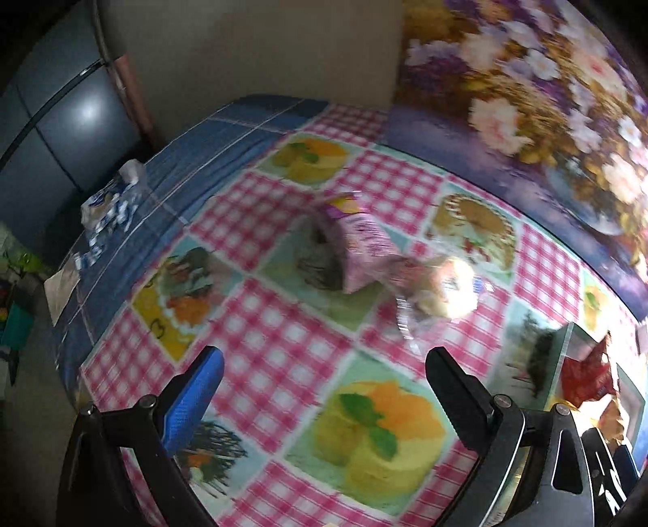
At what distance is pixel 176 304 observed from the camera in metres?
0.24

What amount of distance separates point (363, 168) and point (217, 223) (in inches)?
8.02

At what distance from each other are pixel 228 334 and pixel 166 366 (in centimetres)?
8.1

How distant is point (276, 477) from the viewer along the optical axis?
155mm

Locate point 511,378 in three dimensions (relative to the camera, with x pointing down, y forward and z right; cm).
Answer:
(9.5, 17.1, 17.9)

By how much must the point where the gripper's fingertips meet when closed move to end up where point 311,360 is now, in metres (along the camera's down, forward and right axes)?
(0.034, 0.072, -0.009)

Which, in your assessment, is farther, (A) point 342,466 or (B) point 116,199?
(B) point 116,199

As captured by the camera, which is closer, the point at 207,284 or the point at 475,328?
the point at 475,328

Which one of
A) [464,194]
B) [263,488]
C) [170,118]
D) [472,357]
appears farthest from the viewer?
[170,118]

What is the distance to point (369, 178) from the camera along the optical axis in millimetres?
296

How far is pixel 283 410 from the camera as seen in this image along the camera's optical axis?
18.4cm

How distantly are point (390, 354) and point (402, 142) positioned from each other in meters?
0.29

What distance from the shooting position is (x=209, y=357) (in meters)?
0.09

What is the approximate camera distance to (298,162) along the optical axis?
0.32 m

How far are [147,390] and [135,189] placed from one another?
330 mm

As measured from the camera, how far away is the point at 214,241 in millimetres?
273

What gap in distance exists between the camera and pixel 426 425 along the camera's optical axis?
16.6cm

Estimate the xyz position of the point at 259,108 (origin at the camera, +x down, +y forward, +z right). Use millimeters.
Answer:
(-377, 444, -140)

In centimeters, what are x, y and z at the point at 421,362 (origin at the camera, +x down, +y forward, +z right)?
(7.1, 19.2, 8.5)

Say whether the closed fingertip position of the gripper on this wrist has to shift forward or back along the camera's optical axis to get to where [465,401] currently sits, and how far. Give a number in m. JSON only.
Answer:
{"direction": "back", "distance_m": 0.061}

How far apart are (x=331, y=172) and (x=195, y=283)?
0.22m

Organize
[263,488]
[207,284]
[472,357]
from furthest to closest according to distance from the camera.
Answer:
[207,284] → [472,357] → [263,488]

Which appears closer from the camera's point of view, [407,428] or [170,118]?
[407,428]

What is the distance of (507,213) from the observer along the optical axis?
0.845 ft

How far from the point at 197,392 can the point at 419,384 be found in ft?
0.56

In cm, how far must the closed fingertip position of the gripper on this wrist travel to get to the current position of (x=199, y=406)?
7.2

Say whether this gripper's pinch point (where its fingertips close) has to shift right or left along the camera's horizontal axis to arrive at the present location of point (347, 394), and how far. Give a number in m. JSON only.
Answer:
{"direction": "right", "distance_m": 0.021}
